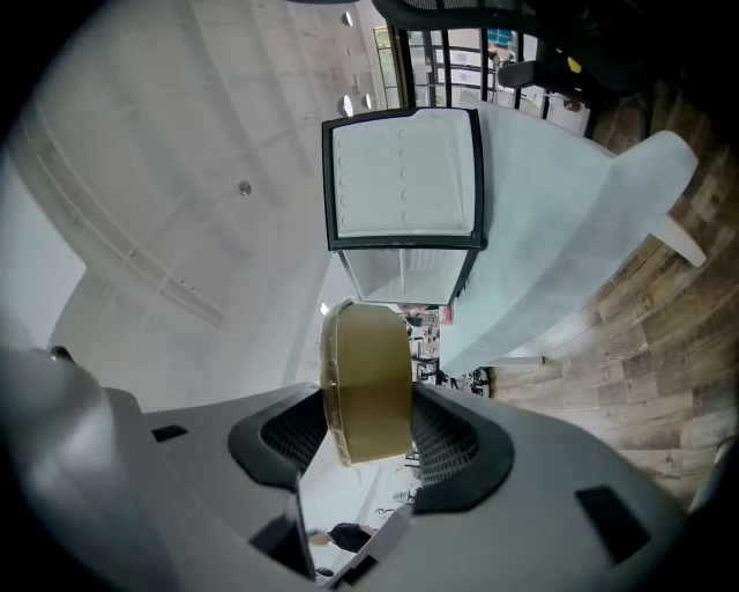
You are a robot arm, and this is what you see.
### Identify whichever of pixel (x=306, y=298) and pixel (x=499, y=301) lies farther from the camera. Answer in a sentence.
I'd go with pixel (x=306, y=298).

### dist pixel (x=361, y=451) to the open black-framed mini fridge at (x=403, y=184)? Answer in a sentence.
It comes to 51.9 centimeters.

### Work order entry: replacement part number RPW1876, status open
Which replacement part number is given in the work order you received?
The replacement part number is RPW1876.

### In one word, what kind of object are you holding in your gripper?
Container

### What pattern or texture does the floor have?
Brown wood-grain planks

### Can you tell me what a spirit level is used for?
A spirit level is used to check whether a surface is perfectly horizontal or vertical.

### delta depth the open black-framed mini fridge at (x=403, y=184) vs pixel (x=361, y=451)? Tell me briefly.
31.7 centimeters.

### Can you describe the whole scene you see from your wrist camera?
The view is a sideways fisheye image of a bright indoor room with a white ceiling and a floor on the right. My gripper is closed on a tan object, and beyond it a black-framed box with a white interior sits on a white table. Dark furniture and other items are visible in the background.

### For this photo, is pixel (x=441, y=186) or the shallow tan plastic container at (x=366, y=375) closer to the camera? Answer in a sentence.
The shallow tan plastic container at (x=366, y=375) is the nearer one.

